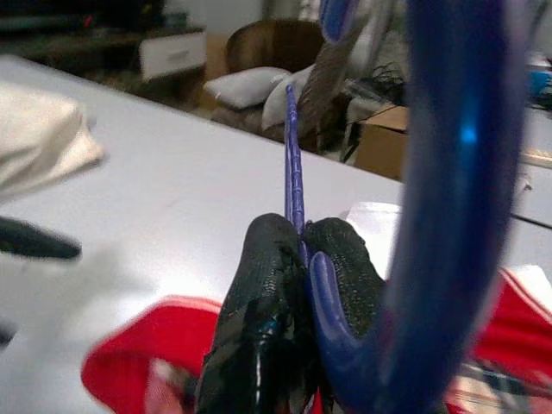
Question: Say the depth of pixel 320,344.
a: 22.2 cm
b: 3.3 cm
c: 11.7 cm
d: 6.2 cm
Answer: d

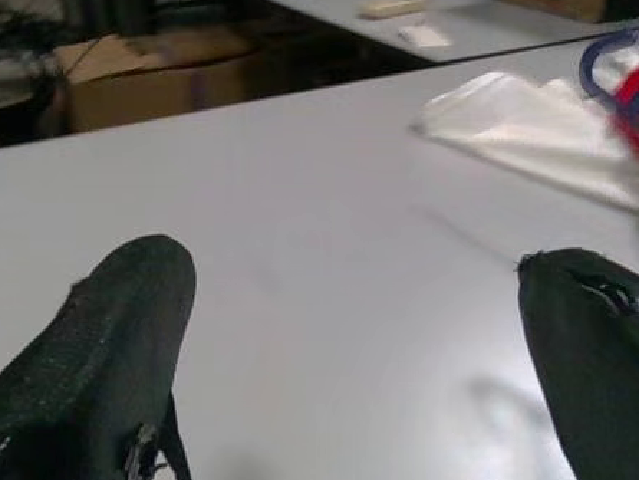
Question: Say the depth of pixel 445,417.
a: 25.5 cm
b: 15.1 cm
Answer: a

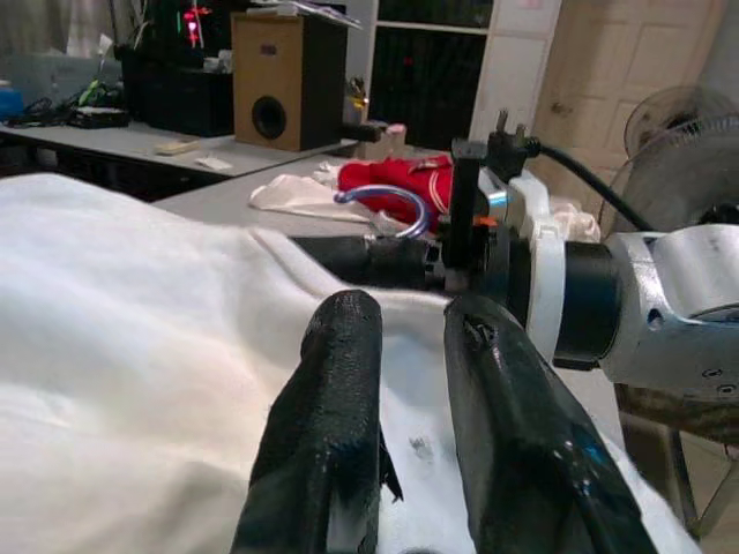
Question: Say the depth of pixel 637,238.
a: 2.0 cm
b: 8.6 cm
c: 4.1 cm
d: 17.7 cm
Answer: d

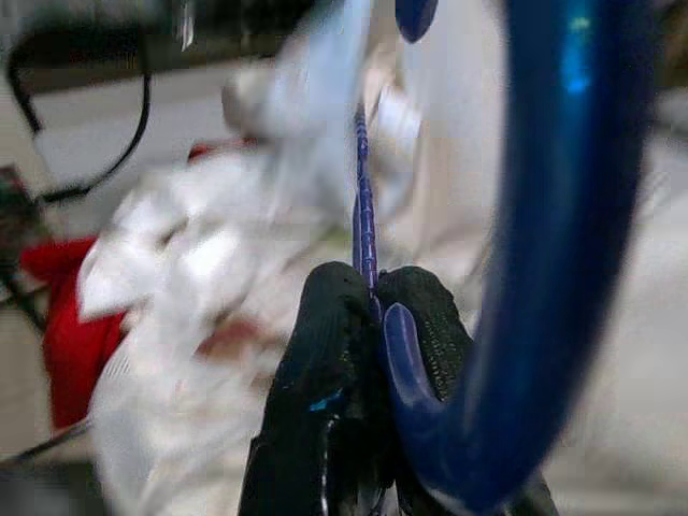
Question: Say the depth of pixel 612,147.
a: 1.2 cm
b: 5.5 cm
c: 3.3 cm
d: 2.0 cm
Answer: b

